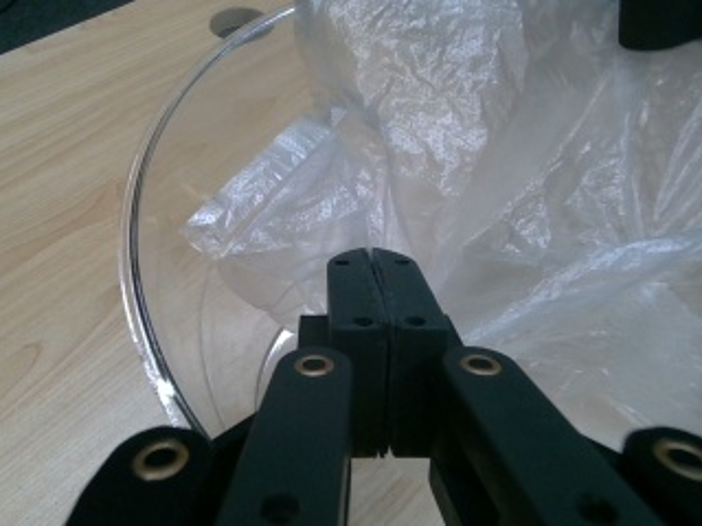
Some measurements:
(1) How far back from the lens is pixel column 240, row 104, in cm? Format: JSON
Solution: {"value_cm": 33.7}
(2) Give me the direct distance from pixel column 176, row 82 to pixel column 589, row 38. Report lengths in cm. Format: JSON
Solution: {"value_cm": 28.8}
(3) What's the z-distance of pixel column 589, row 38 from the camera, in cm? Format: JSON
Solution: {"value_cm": 15.3}
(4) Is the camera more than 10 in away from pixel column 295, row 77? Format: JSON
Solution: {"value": true}
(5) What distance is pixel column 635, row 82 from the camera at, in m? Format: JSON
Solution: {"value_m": 0.149}
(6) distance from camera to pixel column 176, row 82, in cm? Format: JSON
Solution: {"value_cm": 34.6}
